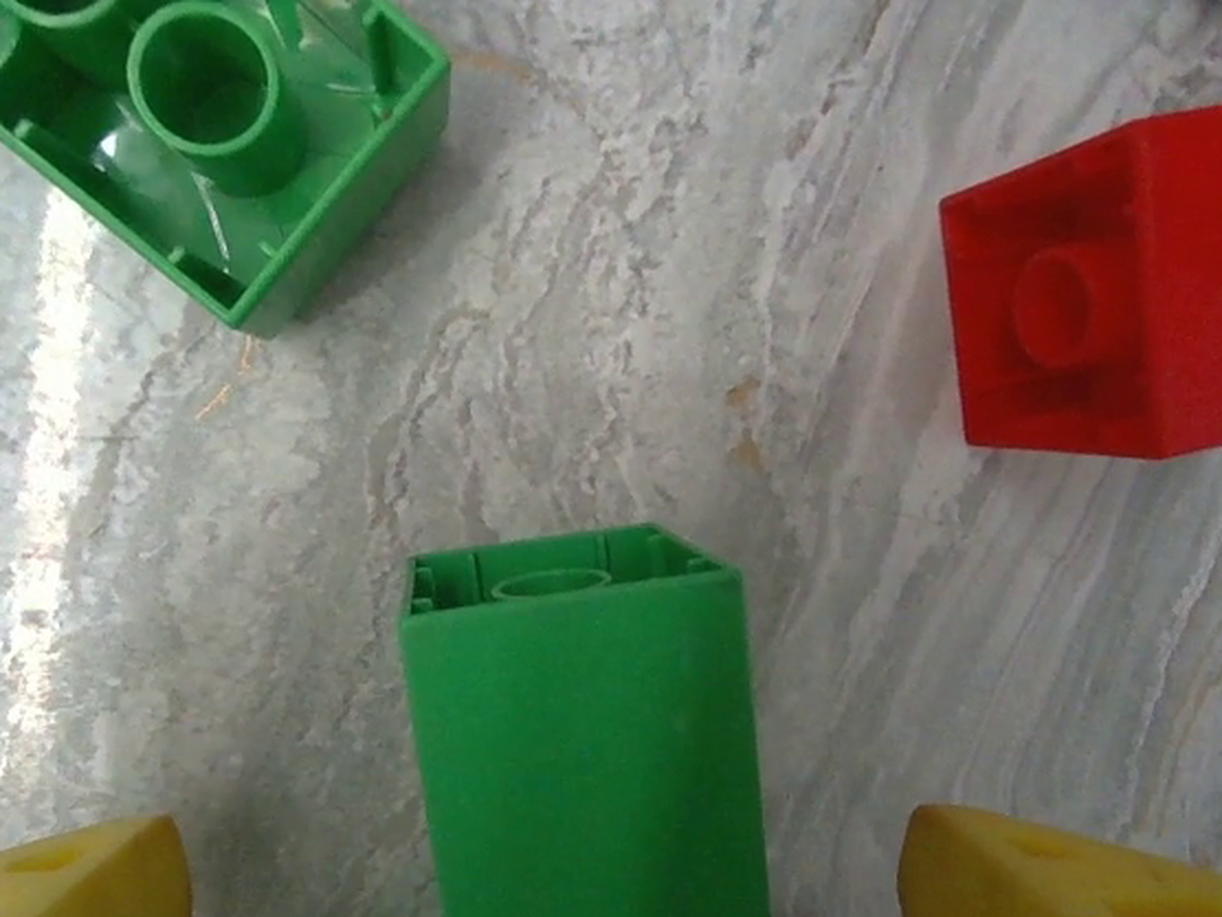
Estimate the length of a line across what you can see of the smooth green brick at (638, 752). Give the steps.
Real span ≈ 3.1 cm
Edges: (423, 782), (756, 736)
Span in the image = √((756 − 423)² + (782 − 736)²) = 336 px
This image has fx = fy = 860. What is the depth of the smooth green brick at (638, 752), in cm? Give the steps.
Depth = focal length × real span / span in the image = 860 × 3.1 / 336 = 7.9 cm
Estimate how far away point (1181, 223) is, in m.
0.08
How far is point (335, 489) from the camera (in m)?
0.10
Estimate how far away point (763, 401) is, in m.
0.11
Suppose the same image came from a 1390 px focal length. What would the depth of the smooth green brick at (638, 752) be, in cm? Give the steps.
Depth = focal length × real span / span in the image = 1390 × 3.1 / 336 = 12.8 cm
